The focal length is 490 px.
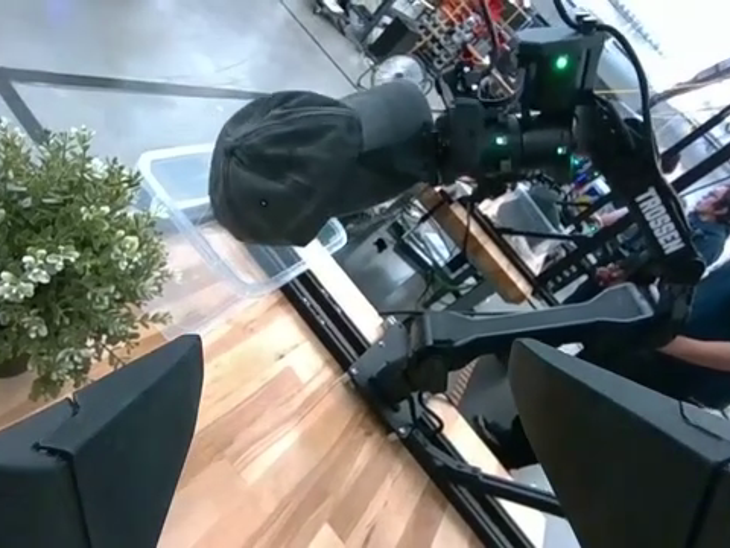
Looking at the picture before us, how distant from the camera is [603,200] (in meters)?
0.517

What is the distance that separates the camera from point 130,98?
7.237 ft

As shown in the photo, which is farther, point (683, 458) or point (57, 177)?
point (57, 177)

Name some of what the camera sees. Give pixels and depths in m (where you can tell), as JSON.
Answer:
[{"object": "clear bin", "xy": [209, 245]}, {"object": "potted plant", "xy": [15, 267], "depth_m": 0.298}]

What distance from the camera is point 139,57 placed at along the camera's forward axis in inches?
96.91

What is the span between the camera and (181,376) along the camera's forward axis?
0.293ft

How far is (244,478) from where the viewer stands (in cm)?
55.4

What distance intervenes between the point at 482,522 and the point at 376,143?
0.632 metres

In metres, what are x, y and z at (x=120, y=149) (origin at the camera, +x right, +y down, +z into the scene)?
(-1.006, -0.510, 1.946)

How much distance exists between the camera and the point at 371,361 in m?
0.818

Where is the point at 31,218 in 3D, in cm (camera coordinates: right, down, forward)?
(-23.1, -3.8, 32.0)

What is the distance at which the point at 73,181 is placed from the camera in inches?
13.23

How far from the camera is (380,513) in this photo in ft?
2.225

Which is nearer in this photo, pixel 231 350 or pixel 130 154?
pixel 231 350

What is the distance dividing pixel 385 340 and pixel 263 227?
1.355 feet

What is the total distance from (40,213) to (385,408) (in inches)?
23.55

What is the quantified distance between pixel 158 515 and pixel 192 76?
3.052 meters

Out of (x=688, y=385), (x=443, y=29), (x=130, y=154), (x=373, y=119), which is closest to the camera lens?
(x=373, y=119)
